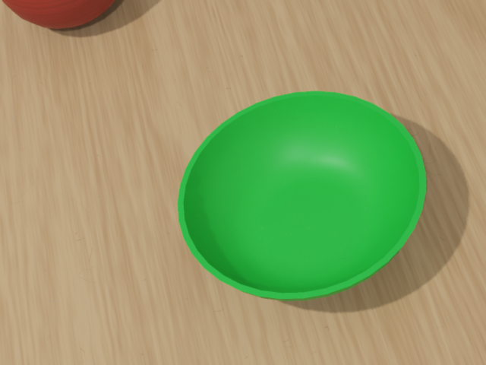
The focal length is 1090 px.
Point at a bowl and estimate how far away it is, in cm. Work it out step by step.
Location: (301, 195)
Endpoints: (183, 235), (421, 156)
Span in pixels = √((421 - 183)² + (235 - 156)²) = 251 px
True span ≈ 11.8 cm
Depth = focal length × true span / span in pixels = 1090 × 11.8 / 251 = 51.2 cm
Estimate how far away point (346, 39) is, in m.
0.608
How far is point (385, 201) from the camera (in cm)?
53.1
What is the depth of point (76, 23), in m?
0.635
